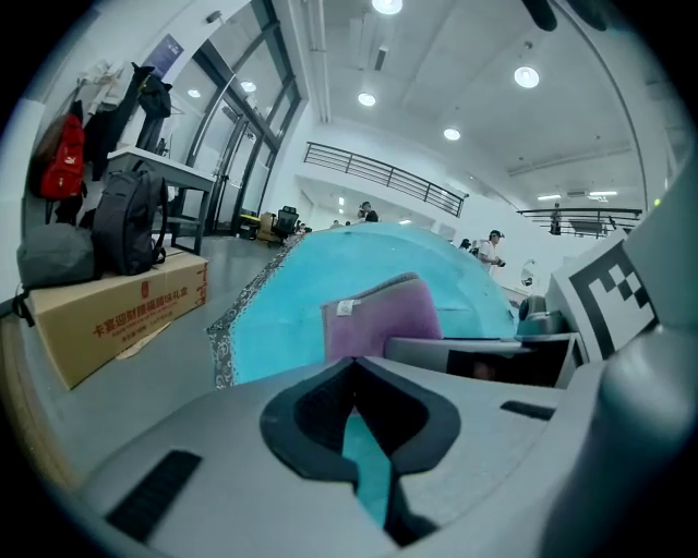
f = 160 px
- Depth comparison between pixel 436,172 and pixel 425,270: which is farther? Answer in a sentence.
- From the camera's viewpoint, the farther of pixel 436,172 and pixel 425,270 is pixel 436,172.
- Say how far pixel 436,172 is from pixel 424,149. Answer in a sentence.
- Taking depth into account, pixel 436,172 and pixel 424,149 are 0.97 m apart.
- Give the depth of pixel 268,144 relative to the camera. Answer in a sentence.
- The range from the camera to pixel 268,144 is 3.23 m.
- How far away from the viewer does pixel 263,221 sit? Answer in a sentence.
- The range from the camera to pixel 263,221 is 3.54 m.
